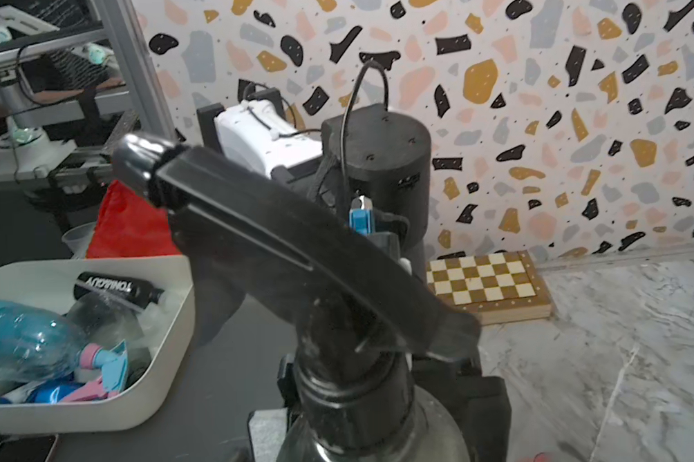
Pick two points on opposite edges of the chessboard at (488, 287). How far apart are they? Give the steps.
True size ≈ 11.6 cm
Endpoints: (485, 255), (492, 323)
Apparent size = √((492 − 485)² + (323 − 255)²) = 68 px
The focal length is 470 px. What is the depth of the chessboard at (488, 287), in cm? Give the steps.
Depth = focal length × true size / apparent size = 470 × 11.6 / 68 = 80.2 cm
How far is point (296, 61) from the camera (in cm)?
67.1
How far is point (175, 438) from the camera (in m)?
0.595
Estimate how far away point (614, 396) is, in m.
0.616
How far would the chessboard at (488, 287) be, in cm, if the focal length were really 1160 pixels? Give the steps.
Depth = focal length × true size / apparent size = 1160 × 11.6 / 68 = 197.9 cm
